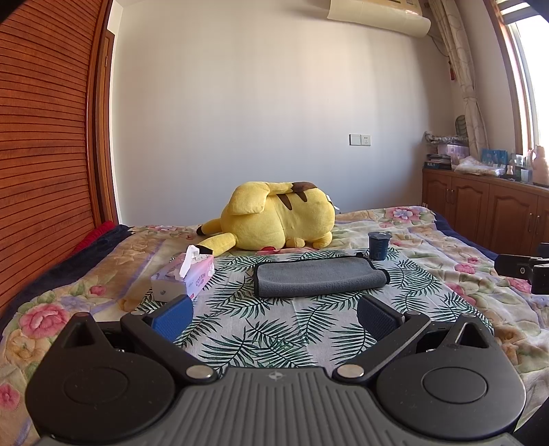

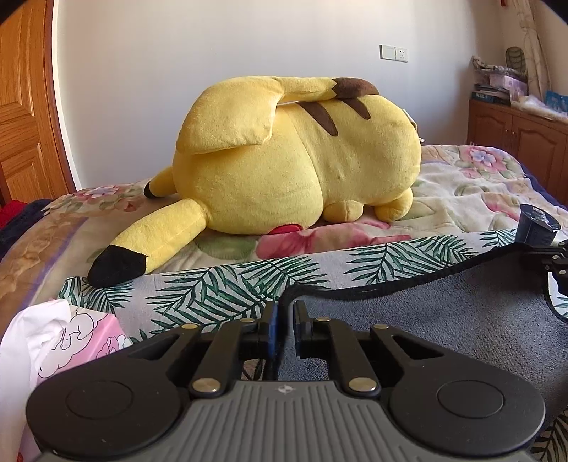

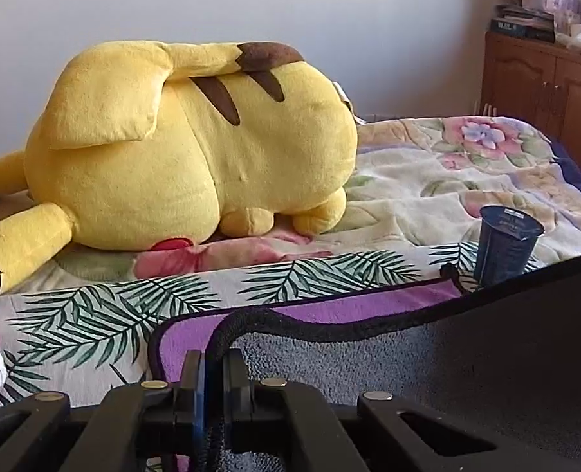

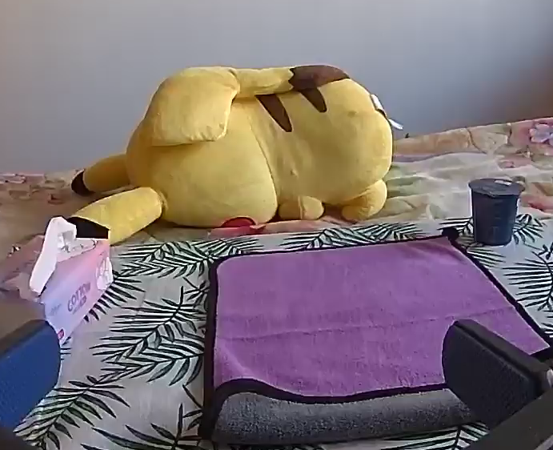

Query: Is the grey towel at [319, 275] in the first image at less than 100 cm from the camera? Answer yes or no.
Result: Yes
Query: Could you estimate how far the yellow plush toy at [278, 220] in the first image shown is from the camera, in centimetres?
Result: 81.5 cm, roughly.
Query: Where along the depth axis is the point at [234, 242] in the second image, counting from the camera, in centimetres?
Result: The point at [234, 242] in the second image sits about 33.7 cm away.
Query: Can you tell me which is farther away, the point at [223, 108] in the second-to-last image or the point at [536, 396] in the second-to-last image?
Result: The point at [223, 108] in the second-to-last image, by depth.
